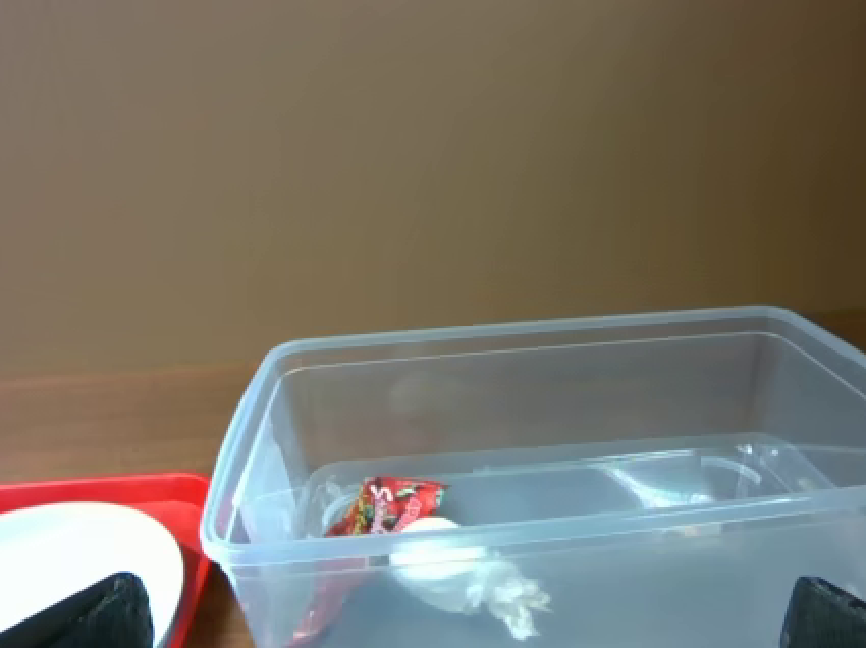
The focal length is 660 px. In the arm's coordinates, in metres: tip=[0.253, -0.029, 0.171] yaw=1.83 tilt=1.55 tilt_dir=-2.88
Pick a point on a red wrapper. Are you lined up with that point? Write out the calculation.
Red wrapper: pixel (369, 508)
Spot straight below the gripper: below the image
Offset right in the image ≈ -0.064 m
Offset up in the image ≈ 0.240 m
Image right, in the arm's axes = (cos(yaw), sin(yaw)) = (cos(1.83), sin(1.83)) = (-0.256, 0.967)
Image up, in the arm's axes = (-sin(yaw), cos(yaw)) = (-0.967, -0.256)
Move = offset right · image right + offset up · image up = -0.064 · (-0.256, 0.967) + 0.240 · (-0.967, -0.256) = (-0.216, -0.123) m
New position = tip + move = (0.253, -0.029) + (-0.216, -0.123) = (0.037, -0.152) m
Distance to move = √((-0.216)² + (-0.123)²) = 0.249 m
Lined up (within 0.02 m)? 0.249 ≥ 0.02, so no
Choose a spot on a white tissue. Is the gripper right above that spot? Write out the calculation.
White tissue: pixel (475, 581)
Spot straight below the gripper: below the image
Offset right in the image ≈ -0.001 m
Offset up in the image ≈ 0.114 m
Image right, in the arm's axes = (cos(yaw), sin(yaw)) = (cos(1.83), sin(1.83)) = (-0.256, 0.967)
Image up, in the arm's axes = (-sin(yaw), cos(yaw)) = (-0.967, -0.256)
Move = offset right · image right + offset up · image up = -0.001 · (-0.256, 0.967) + 0.114 · (-0.967, -0.256) = (-0.110, -0.030) m
New position = tip + move = (0.253, -0.029) + (-0.110, -0.030) = (0.143, -0.059) m
Distance to move = √((-0.110)² + (-0.030)²) = 0.114 m
Lined up (within 0.02 m)? 0.114 ≥ 0.02, so no
